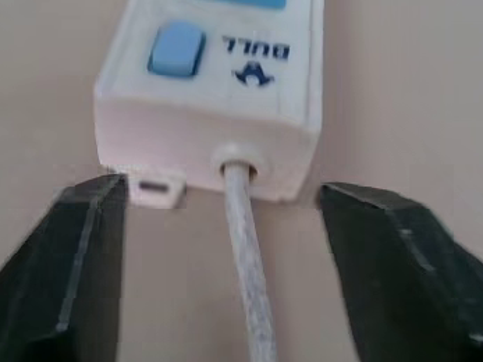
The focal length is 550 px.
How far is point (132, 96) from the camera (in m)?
0.15
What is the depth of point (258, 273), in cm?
14.0
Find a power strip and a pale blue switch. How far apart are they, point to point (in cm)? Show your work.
Power strip: at (209, 82), depth ≈ 15.2 cm
Pale blue switch: at (178, 45), depth ≈ 15.5 cm
Offset in the image plane ≈ 1.4 cm
Depth offset = 15.5 - 15.2 = 0.3 cm
Straight-line distance = √(offset in the image plane² + depth offset²) = √(1.4² + 0.3²) = 1.4 cm
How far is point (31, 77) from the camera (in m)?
0.21
